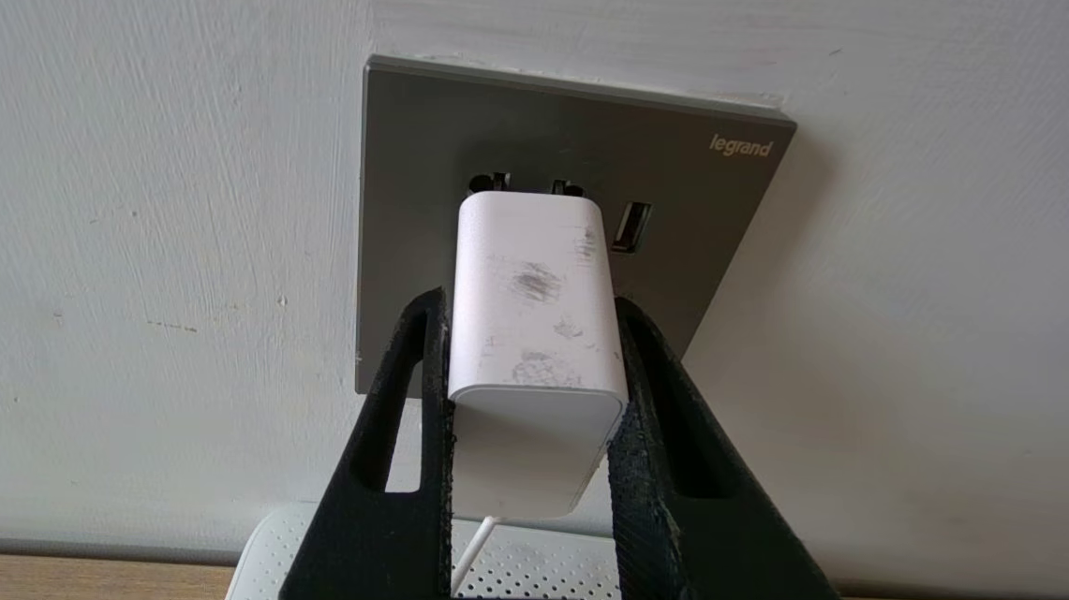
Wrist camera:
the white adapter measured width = 2.8 centimetres
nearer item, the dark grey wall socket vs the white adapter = the white adapter
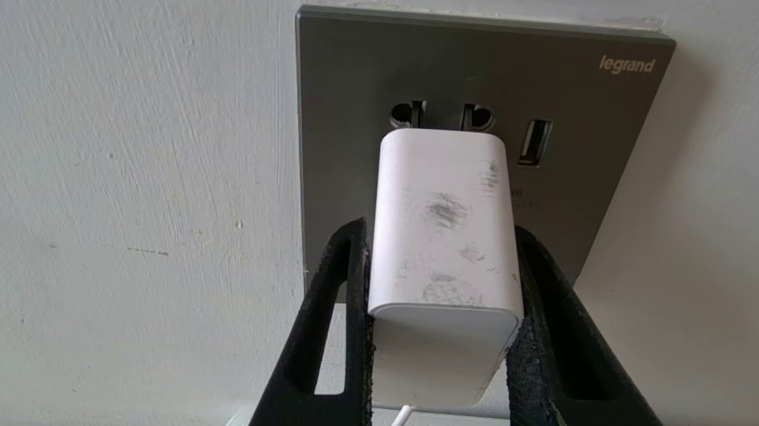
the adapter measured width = 2.9 centimetres
